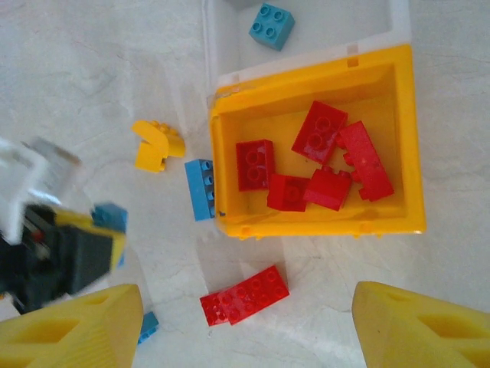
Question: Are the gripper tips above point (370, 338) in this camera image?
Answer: Yes.

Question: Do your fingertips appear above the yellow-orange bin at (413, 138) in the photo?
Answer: No.

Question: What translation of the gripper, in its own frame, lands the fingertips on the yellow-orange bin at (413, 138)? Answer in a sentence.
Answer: Relative to the jaws and in their own frame, the yellow-orange bin at (413, 138) is 4.2 in to the right, 0.6 in up and 4.5 in forward.

